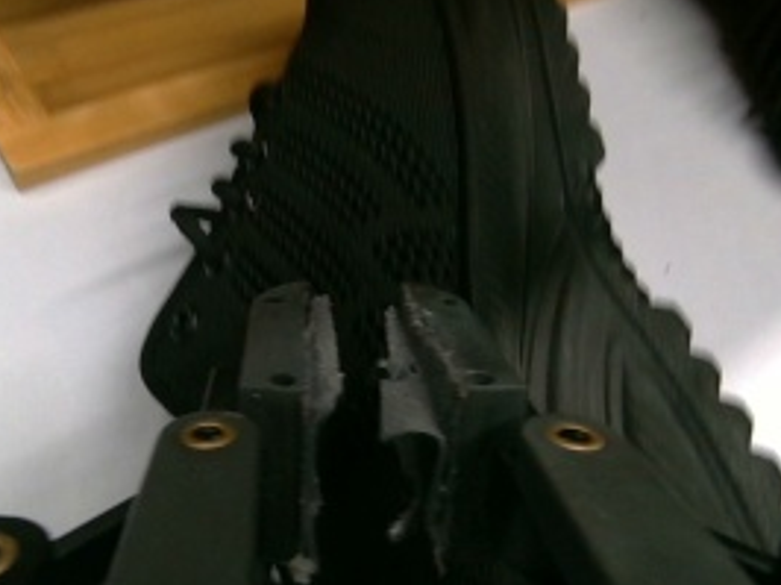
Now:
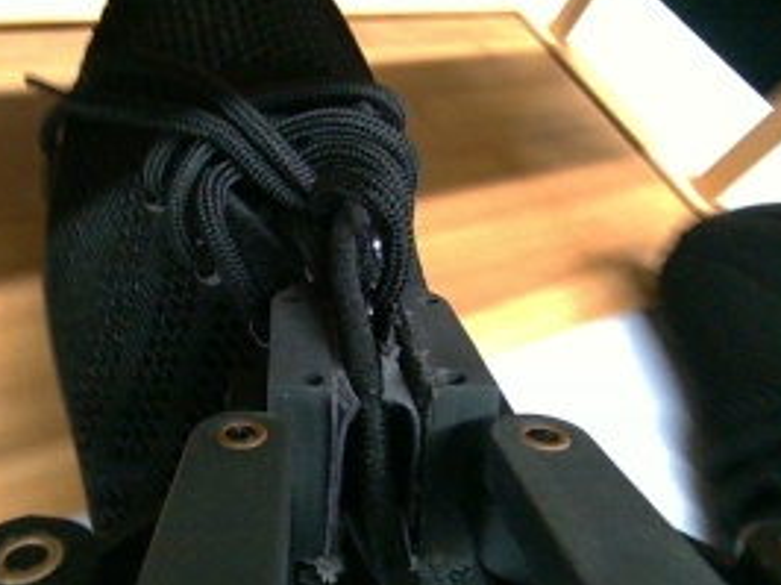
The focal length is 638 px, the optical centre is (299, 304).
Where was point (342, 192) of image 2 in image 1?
out of view
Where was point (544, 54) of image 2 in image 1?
out of view
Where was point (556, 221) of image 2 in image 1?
out of view
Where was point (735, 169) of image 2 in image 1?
out of view
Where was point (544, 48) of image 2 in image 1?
out of view
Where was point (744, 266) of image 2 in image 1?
out of view
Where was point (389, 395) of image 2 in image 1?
on the gripper
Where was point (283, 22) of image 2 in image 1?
out of view
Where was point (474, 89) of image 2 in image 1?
out of view
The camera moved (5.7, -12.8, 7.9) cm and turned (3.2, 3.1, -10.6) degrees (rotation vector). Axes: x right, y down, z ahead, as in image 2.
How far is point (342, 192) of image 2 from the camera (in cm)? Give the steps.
In image 1: out of view, so can't triangulate
Depth ≈ 10.8 cm
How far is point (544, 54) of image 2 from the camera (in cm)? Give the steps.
In image 1: out of view, so can't triangulate
Depth ≈ 39.8 cm
